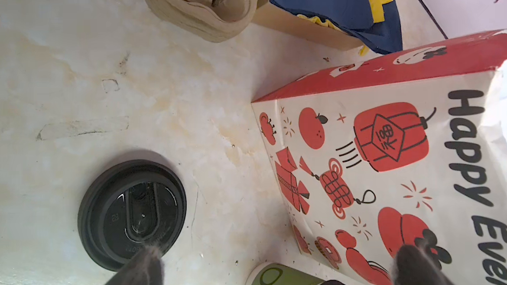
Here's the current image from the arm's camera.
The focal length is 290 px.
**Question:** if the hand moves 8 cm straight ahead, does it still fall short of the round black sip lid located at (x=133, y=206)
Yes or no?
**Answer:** Yes

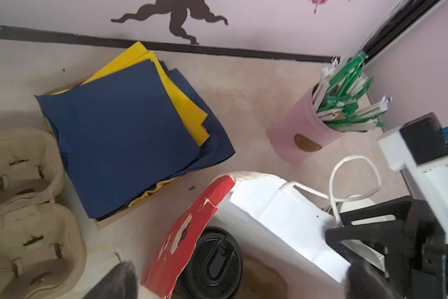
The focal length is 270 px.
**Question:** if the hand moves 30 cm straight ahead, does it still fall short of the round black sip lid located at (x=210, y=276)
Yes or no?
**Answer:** No

